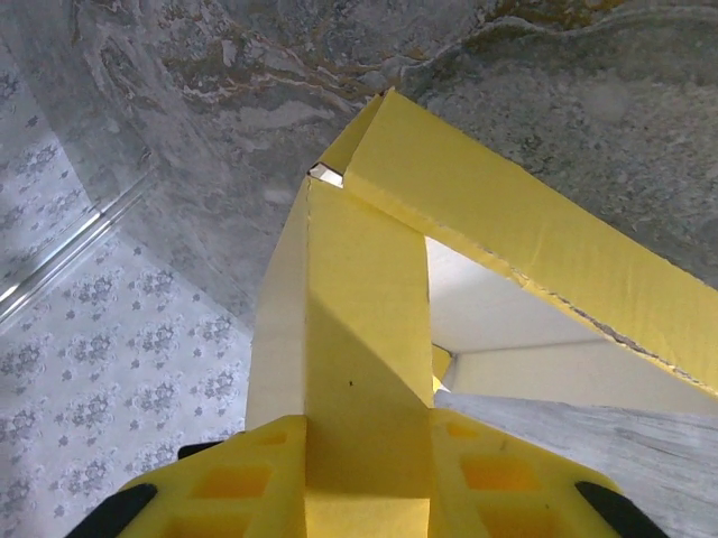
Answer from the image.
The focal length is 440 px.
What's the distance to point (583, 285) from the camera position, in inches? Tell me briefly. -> Point (583, 285) appears at a camera distance of 4.1 in.
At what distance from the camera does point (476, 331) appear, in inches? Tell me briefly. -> From the viewpoint of this photo, point (476, 331) is 9.5 in away.
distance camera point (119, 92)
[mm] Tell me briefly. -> Point (119, 92) lies at roughly 298 mm from the camera.
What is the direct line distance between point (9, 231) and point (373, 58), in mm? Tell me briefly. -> The distance of point (9, 231) from point (373, 58) is about 563 mm.
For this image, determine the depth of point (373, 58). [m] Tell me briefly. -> Along the camera's viewing axis, point (373, 58) is 0.156 m out.
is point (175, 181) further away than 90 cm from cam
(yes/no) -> no
